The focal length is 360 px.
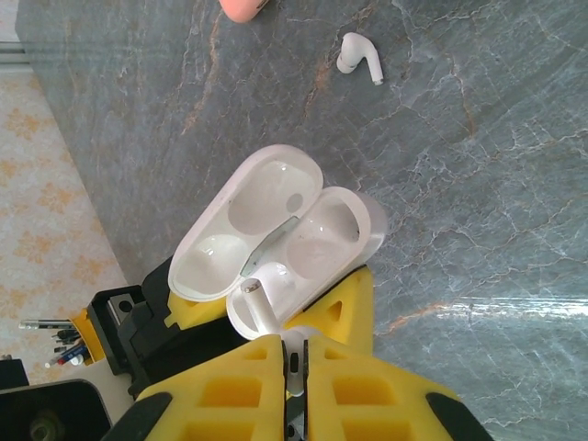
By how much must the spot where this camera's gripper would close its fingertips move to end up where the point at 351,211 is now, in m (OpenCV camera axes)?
(0.015, -0.037, 0.010)

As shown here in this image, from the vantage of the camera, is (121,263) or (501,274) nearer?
(501,274)

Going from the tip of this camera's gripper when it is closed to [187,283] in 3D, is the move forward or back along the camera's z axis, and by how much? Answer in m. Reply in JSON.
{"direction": "forward", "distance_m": 0.018}

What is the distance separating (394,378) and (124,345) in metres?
0.11

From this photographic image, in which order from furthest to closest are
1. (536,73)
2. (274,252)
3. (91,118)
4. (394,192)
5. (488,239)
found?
(91,118) > (394,192) > (488,239) > (536,73) > (274,252)

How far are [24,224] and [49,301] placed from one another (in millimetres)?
140

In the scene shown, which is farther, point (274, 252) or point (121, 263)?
point (121, 263)

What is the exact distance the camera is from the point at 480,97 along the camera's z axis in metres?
0.18

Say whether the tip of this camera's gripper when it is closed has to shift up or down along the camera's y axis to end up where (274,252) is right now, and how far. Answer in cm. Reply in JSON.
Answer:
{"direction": "up", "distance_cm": 2.4}

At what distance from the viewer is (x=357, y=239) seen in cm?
10.3

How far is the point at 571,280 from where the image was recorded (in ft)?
0.58

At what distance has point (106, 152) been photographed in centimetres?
50.7

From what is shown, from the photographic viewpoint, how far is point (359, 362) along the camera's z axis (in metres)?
0.07

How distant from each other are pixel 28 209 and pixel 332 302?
0.70 meters

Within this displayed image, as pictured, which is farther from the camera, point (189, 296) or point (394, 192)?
point (394, 192)

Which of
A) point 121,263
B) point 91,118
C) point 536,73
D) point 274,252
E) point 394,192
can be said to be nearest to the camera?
point 274,252

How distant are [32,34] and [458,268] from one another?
678 millimetres

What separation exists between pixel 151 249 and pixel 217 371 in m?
0.48

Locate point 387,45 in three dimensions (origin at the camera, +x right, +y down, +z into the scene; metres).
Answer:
(0.050, -0.096, 0.199)

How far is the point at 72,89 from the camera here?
1.689 feet

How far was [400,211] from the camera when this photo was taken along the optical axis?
22.9cm

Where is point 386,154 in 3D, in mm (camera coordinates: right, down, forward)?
(55, -39, 222)

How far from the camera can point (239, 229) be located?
0.10 meters

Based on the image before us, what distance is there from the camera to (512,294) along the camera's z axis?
0.653 ft

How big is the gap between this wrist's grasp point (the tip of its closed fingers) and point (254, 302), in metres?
0.02

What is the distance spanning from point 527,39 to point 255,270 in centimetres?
15.6

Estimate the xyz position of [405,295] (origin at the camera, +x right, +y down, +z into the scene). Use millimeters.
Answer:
(74, 54, 247)
